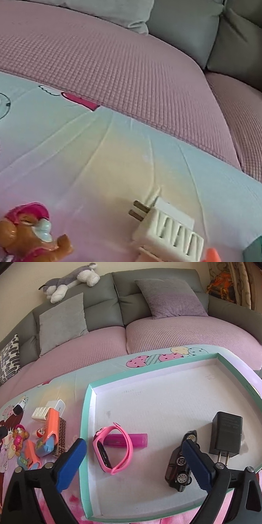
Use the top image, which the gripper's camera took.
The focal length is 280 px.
I need to know if the surface at 237,35 is closer than 0.69 meters to the camera.
=> Nope
How far is the surface at 203,123 from me, looking through this camera? Round it.
=> 0.48 meters
The surface at 228,18 closer than 0.45 meters to the lens?
=> Nope
Of the two, the surface at 17,257 and the surface at 160,46, which one is farther back?
=> The surface at 160,46
Is the surface at 14,239 in front of the surface at 196,56, as seen from the camera?
=> Yep
